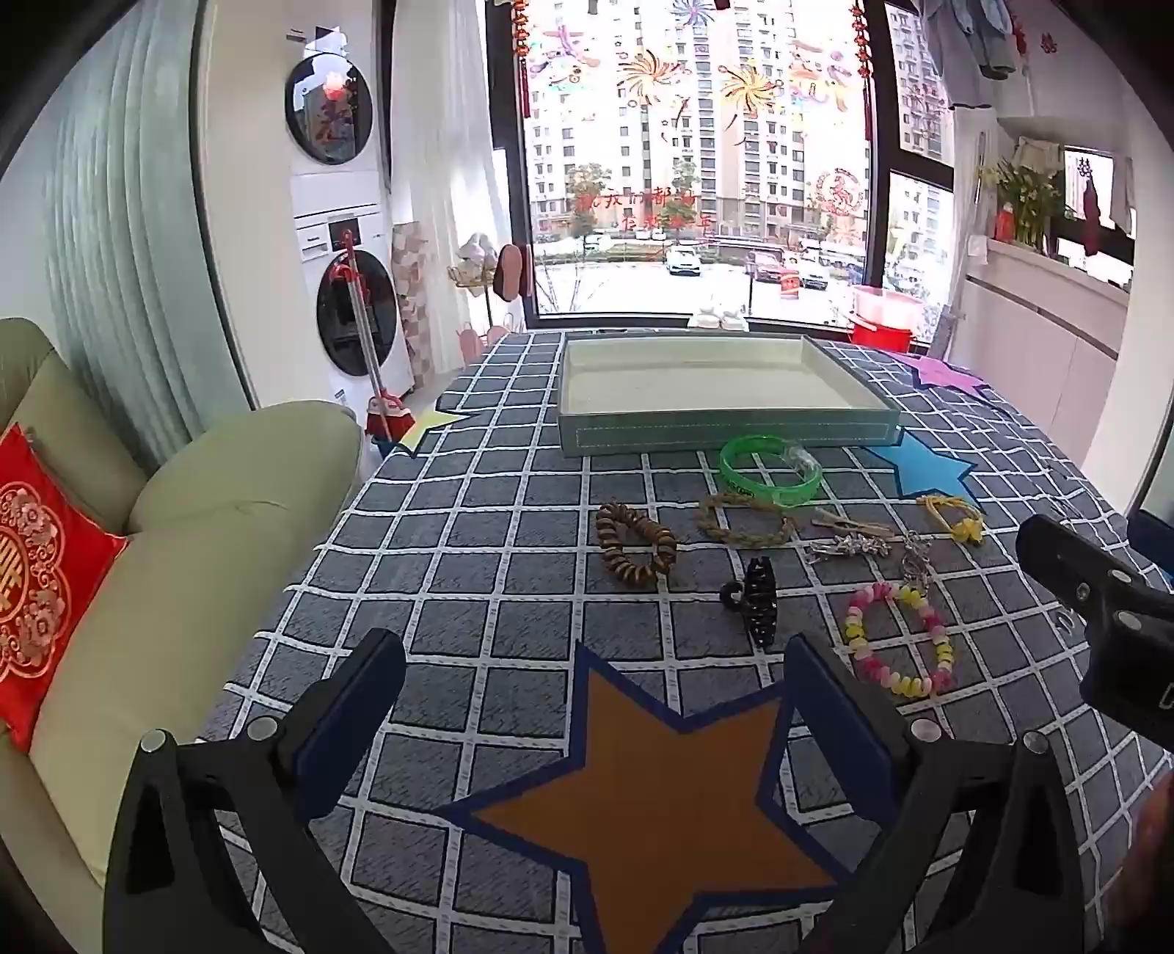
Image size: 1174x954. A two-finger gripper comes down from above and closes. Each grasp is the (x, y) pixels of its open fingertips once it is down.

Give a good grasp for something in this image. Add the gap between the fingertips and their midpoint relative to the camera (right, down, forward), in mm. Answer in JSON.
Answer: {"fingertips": [[734, 619], [779, 593]], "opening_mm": 30, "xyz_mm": [81, 51, 206]}

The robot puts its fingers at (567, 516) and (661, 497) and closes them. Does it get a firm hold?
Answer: No

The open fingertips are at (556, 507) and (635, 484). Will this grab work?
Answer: No

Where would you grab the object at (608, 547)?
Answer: [[580, 554], [682, 532]]

